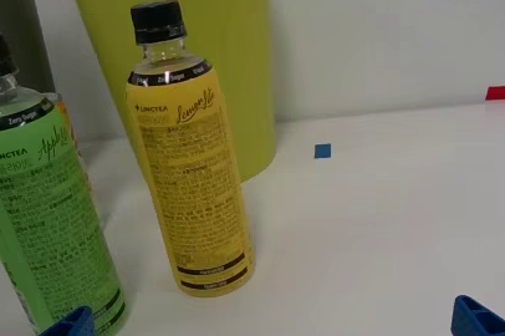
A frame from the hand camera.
Side to side, the width of the yellow bottle located at [189, 173] is about 6.0 cm.
In the real world, the longest dimension of the yellow bottle located at [189, 173] is about 20.7 cm.
Depth-wise, of the yellow bottle located at [189, 173] and the light green bin located at [228, 36], the nearer is the yellow bottle.
